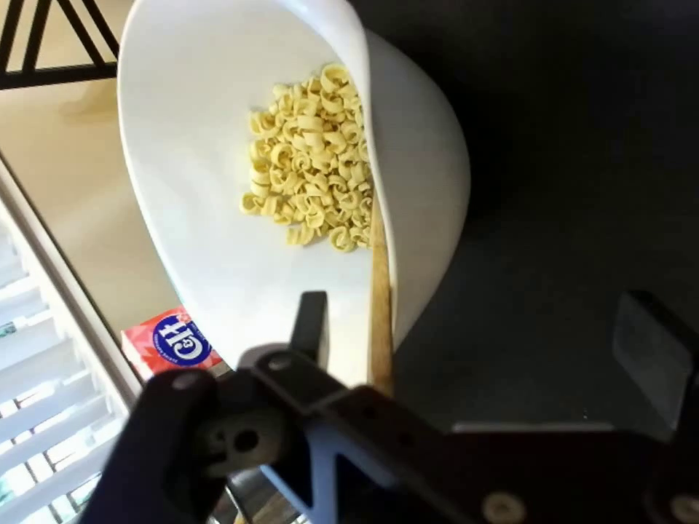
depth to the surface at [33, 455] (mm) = 967
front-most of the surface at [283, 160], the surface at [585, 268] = surface at [585, 268]
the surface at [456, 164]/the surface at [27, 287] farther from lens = surface at [27, 287]
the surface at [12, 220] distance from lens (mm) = 1136
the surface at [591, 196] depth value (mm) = 333
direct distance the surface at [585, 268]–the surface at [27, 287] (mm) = 1126
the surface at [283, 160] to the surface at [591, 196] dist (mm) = 254
